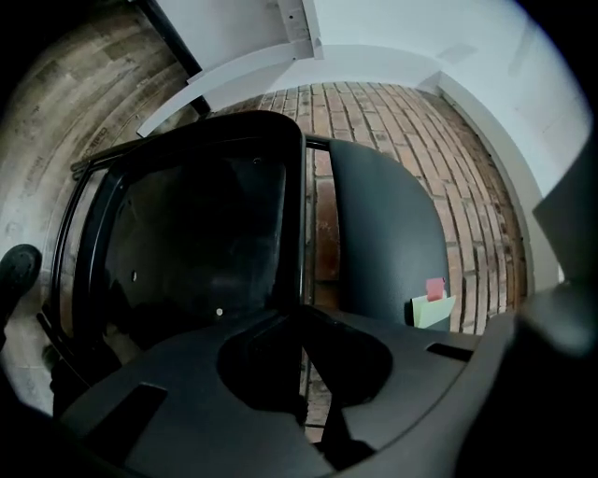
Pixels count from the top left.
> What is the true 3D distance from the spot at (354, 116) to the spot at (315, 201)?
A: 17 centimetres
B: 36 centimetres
B
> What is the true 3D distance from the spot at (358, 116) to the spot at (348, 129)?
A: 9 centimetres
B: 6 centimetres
A
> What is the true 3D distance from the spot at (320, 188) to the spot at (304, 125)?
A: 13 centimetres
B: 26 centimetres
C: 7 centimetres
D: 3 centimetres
B
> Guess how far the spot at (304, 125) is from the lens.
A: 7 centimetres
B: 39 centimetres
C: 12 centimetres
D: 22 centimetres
B
